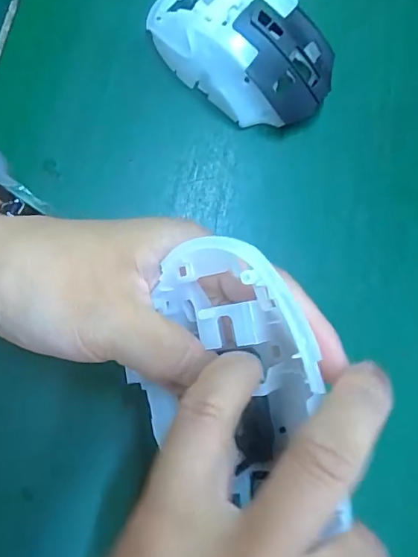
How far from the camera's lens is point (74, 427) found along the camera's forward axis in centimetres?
23.9

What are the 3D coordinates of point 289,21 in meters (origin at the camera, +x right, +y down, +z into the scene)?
(0.043, -0.143, 0.276)

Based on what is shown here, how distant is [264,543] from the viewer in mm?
117

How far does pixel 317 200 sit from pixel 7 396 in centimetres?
20.5

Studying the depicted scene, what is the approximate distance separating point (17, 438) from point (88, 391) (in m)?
0.04

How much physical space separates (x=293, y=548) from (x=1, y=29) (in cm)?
31.6

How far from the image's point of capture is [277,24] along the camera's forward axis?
0.27 metres

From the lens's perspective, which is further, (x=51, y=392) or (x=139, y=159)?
(x=139, y=159)

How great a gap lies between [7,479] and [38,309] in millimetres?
123

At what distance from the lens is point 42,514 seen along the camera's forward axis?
0.22 metres

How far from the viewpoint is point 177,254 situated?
17.0cm

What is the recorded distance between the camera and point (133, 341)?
0.15 m

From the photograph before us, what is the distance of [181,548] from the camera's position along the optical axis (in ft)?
0.39

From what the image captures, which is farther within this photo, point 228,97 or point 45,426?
point 228,97

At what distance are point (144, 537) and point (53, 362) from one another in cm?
14.6

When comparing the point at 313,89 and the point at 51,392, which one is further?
the point at 313,89

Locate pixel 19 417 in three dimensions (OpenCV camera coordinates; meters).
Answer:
(-0.100, 0.073, 0.240)

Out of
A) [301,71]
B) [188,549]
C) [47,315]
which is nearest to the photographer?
[188,549]

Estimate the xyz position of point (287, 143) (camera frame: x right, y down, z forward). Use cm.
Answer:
(4.5, -8.0, 29.3)

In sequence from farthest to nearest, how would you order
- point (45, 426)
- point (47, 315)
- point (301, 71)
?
point (301, 71), point (45, 426), point (47, 315)

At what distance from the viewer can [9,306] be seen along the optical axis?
0.16m

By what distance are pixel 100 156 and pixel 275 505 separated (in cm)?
22.2

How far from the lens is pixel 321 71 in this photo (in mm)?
287
